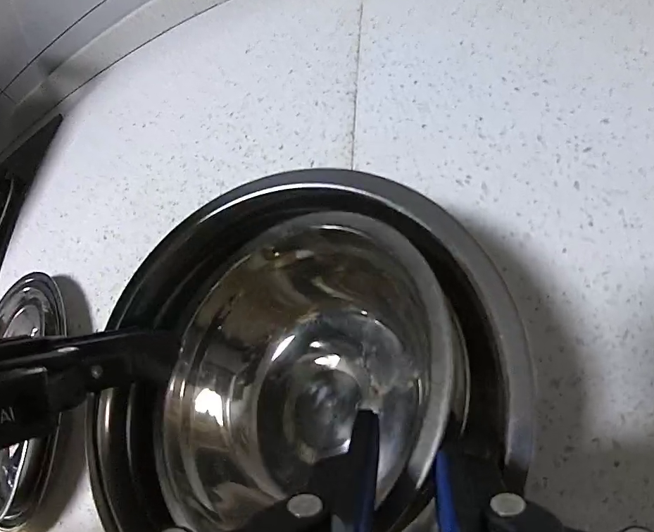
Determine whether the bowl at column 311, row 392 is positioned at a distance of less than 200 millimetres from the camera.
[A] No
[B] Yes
B
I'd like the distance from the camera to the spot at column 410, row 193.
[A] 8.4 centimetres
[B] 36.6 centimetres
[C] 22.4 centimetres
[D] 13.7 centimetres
D
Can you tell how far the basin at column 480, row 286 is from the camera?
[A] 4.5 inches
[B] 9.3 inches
A
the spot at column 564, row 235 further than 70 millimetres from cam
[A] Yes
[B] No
A
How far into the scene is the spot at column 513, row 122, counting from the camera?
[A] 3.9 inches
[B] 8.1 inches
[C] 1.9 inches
B
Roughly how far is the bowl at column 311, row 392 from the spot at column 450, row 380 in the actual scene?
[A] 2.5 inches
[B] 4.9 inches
A
